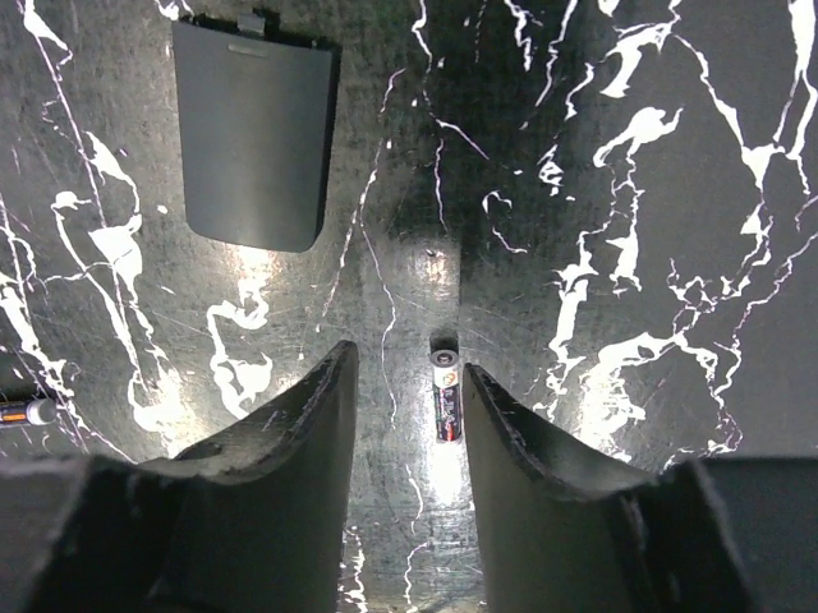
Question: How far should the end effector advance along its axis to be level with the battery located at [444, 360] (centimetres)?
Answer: I'd say 1.8 cm.

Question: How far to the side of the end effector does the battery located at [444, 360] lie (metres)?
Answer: From here, 0.012 m to the right.

